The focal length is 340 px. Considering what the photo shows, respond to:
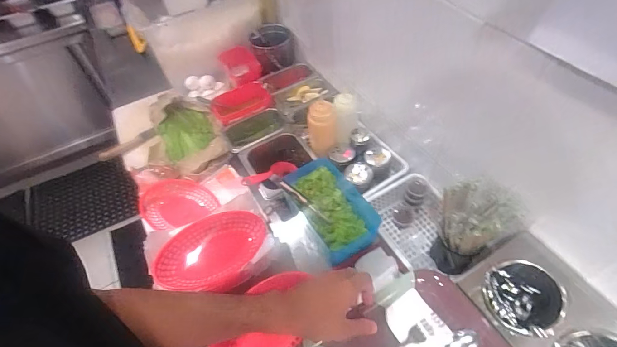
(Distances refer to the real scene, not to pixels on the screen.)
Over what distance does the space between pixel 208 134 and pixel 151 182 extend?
190mm

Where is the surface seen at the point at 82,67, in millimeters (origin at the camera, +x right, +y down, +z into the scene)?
(-1091, -510, 1649)

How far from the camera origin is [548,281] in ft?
1.67

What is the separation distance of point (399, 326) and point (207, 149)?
62.1 centimetres

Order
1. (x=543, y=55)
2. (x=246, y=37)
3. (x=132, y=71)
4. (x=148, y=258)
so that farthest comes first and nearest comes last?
(x=132, y=71), (x=246, y=37), (x=148, y=258), (x=543, y=55)

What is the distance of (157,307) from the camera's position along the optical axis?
41.0cm

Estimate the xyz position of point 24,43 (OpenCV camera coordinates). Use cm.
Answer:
(-129.1, -59.0, 155.5)

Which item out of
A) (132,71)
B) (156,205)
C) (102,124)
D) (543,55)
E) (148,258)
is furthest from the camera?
(102,124)

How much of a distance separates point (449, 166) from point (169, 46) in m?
0.89

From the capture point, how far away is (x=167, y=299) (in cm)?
42.4

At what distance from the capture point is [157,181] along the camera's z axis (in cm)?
85.5

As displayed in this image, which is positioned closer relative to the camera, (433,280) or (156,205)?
(433,280)

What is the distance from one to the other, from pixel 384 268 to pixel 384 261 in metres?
0.02

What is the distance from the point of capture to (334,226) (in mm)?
744

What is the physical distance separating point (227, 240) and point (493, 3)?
2.073 feet

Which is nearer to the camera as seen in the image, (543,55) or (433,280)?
(543,55)

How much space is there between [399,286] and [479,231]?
15.0 centimetres

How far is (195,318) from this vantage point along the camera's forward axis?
16.39 inches

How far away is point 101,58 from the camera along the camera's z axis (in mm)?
1564

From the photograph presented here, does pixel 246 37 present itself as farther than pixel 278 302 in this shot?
Yes

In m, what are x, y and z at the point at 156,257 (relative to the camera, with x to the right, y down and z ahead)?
(-0.292, 0.160, 0.654)

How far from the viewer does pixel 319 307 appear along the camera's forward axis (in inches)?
17.25

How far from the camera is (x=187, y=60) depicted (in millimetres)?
1056
